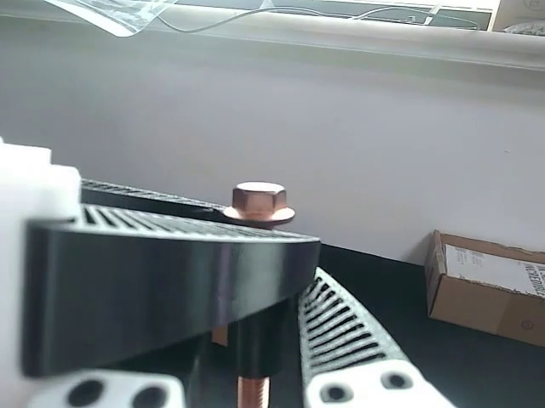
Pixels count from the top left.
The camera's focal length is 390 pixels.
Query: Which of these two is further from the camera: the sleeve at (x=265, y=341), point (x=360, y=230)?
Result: It's point (x=360, y=230).
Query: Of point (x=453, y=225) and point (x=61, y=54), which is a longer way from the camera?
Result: Point (x=61, y=54) is farther.
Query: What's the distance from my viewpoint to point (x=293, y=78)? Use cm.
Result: 45.6cm from the camera.
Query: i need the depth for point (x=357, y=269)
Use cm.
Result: 48.4cm.
